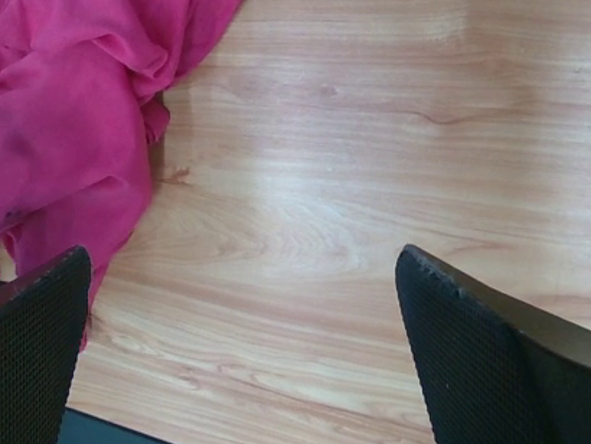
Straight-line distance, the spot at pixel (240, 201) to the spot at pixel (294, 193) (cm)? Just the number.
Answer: 3.6
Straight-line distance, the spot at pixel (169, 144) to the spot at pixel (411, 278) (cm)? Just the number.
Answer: 23.5
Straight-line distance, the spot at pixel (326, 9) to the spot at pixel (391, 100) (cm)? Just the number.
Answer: 5.8
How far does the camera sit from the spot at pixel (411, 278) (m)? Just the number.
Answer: 0.141
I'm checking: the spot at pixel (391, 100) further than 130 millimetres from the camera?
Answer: Yes.
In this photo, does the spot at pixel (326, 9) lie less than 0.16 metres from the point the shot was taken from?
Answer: No.
